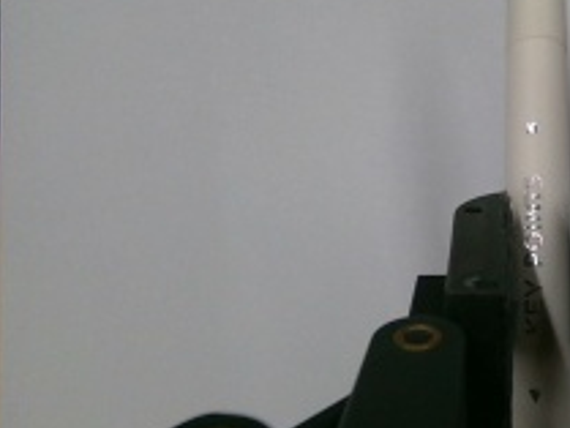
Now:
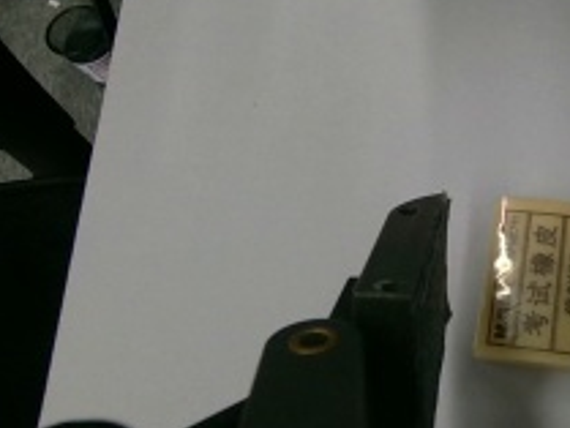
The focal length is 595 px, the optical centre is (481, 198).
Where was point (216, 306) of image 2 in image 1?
out of view
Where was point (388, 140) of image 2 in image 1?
out of view
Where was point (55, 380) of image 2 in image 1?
[3, 15]
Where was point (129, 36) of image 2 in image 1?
out of view
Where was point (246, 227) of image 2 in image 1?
out of view
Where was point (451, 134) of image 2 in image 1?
out of view
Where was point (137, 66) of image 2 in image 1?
out of view
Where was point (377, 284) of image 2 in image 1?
on the gripper
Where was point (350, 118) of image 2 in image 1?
out of view
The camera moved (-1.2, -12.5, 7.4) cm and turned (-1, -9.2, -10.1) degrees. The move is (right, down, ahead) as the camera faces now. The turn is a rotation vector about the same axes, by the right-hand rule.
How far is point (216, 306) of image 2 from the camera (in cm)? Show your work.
In image 1: out of view, so can't triangulate
Depth ≈ 13.4 cm
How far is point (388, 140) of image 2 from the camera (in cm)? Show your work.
In image 1: out of view, so can't triangulate
Depth ≈ 14.5 cm
